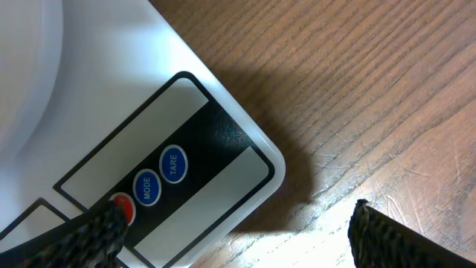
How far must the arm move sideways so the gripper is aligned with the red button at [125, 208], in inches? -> About 2in left.
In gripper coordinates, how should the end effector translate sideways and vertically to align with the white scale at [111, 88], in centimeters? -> Aligning the claw with the white scale at [111, 88] in the gripper's own frame takes 5cm left and 5cm up.
